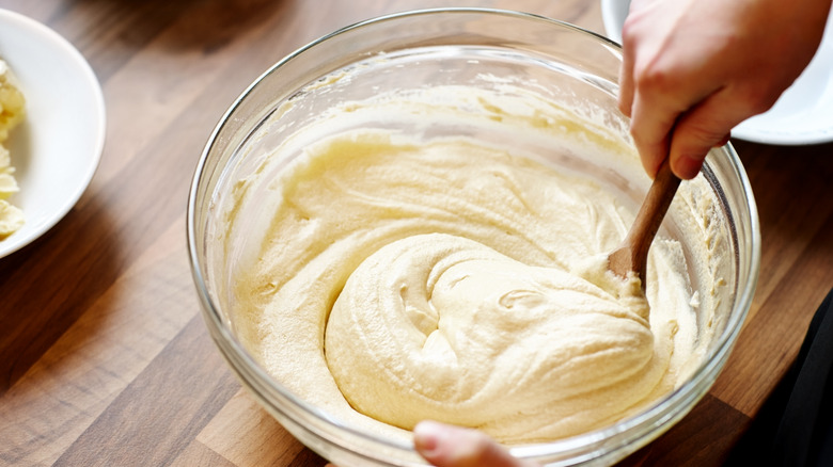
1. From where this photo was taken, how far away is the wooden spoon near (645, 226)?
Close to 506mm.
